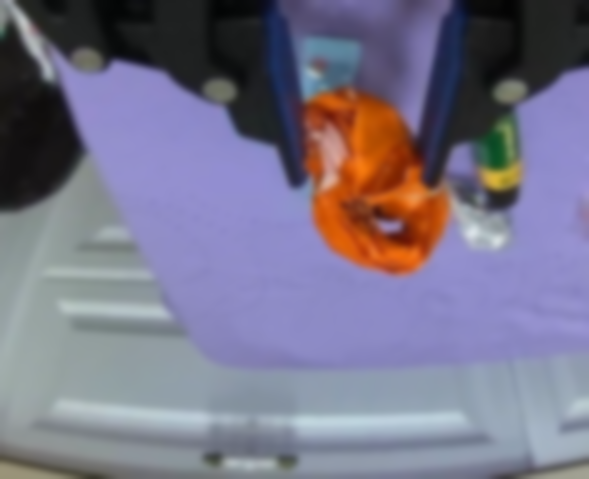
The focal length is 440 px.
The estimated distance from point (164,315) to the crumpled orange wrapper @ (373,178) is 580 millimetres.
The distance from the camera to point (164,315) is 641 millimetres.
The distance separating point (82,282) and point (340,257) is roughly 546 millimetres.
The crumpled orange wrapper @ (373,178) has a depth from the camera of 119 millimetres.
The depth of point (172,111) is 200 millimetres.
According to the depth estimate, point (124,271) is 688 millimetres from the camera.
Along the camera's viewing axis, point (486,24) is 62 millimetres out.
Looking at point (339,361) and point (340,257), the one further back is point (339,361).
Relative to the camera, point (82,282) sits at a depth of 671 millimetres.
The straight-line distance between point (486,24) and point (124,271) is 704 millimetres.
